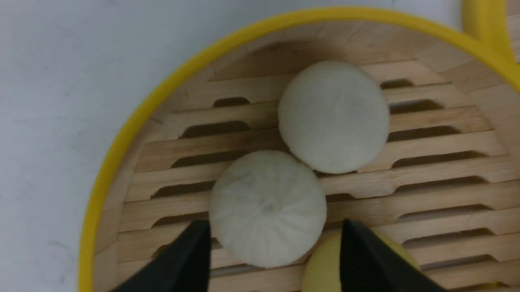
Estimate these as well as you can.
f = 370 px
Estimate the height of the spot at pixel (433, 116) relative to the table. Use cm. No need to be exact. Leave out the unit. 3
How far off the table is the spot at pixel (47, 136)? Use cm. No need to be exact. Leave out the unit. 0
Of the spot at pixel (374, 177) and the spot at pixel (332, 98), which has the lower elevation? spot at pixel (374, 177)
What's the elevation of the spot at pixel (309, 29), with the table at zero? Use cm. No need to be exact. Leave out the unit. 4
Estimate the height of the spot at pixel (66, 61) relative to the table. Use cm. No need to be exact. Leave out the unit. 0
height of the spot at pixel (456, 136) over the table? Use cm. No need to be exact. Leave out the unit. 3
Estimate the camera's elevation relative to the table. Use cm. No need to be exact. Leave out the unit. 21
